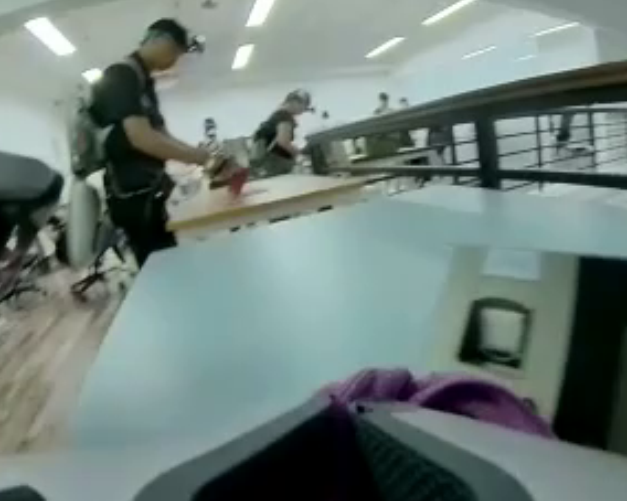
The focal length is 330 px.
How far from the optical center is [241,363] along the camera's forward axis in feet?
0.91

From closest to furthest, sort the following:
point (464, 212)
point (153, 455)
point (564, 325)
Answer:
point (564, 325)
point (153, 455)
point (464, 212)

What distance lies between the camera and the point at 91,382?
268 mm

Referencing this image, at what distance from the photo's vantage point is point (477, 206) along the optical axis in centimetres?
64.4

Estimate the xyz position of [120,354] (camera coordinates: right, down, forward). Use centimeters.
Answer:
(-19.8, 10.7, 31.4)

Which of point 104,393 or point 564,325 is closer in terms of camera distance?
point 564,325

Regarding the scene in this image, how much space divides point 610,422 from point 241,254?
0.56m

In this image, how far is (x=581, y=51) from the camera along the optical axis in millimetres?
3327

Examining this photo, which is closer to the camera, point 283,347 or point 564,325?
point 564,325

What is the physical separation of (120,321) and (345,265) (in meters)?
0.30

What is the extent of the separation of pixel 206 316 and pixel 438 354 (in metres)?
0.29

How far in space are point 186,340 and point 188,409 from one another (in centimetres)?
10.7

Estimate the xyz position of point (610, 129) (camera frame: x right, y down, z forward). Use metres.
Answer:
(4.199, -1.687, 3.497)

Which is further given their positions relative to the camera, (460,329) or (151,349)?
(151,349)

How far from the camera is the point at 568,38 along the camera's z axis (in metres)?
3.43

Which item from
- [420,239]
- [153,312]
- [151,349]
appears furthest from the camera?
[420,239]

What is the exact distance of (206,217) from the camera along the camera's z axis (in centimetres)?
119.8

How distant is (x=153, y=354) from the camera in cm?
30.9

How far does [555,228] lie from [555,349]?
1.414 feet

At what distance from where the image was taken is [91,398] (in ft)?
0.81

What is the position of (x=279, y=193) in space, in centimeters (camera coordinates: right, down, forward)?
(-15.1, -24.9, 143.1)

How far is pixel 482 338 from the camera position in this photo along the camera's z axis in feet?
0.47

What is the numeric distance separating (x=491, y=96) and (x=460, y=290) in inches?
31.98
